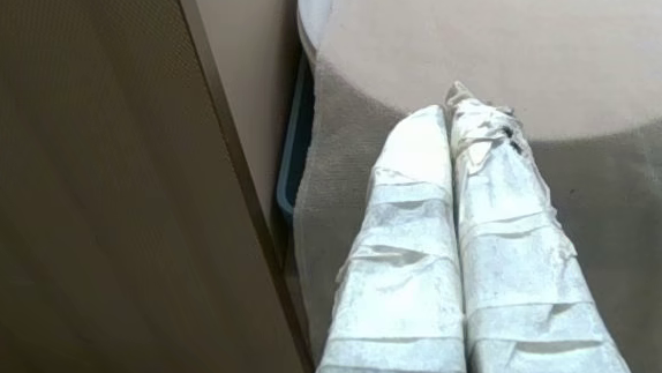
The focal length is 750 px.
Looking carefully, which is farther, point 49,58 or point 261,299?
point 261,299

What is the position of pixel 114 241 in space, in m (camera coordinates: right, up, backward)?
(-0.102, -0.027, -0.362)

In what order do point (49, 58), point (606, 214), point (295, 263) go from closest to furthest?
point (49, 58)
point (606, 214)
point (295, 263)

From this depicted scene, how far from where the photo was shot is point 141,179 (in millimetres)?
327

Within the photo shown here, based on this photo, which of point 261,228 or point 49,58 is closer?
point 49,58

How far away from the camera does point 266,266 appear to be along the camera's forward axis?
1.212 feet

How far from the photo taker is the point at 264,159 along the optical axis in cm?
35.6

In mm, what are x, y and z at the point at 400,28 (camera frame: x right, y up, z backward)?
(37, 82, -382)

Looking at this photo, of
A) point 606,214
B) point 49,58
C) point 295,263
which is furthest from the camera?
point 295,263

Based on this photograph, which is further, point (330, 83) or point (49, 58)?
point (330, 83)

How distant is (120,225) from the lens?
35.2cm

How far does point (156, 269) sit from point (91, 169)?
0.074 m

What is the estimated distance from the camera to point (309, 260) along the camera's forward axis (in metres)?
0.379

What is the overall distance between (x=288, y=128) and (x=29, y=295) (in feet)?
0.530

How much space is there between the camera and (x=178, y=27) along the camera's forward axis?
0.869 ft

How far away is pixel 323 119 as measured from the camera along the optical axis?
0.363 m

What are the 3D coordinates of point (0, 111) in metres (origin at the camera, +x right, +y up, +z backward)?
(-0.131, 0.030, -0.303)

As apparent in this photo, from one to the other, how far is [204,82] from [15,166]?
0.102 m

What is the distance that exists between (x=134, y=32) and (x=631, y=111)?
22.2 centimetres

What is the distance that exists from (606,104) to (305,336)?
21.4cm

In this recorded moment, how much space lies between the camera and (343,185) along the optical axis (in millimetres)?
353

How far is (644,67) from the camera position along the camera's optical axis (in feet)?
1.160

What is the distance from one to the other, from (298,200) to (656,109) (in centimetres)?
17.6
